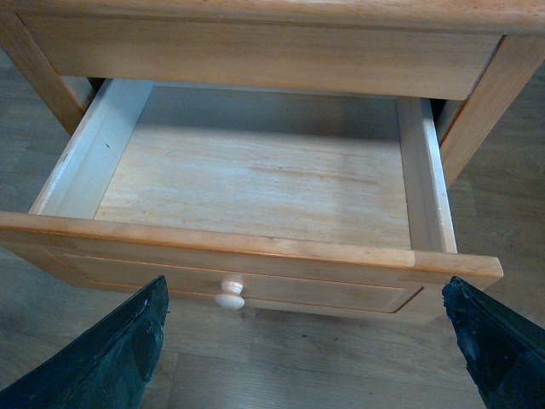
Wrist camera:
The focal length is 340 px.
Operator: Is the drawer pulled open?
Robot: Yes, it is.
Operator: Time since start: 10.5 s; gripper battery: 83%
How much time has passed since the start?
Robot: 10.5 seconds have passed since the start.
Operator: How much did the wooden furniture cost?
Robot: The photo doesn't show what it cost, so I can't tell.
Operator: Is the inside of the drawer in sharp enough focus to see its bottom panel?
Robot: Yes, it's fairly clear.
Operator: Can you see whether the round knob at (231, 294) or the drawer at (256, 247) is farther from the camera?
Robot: The round knob.
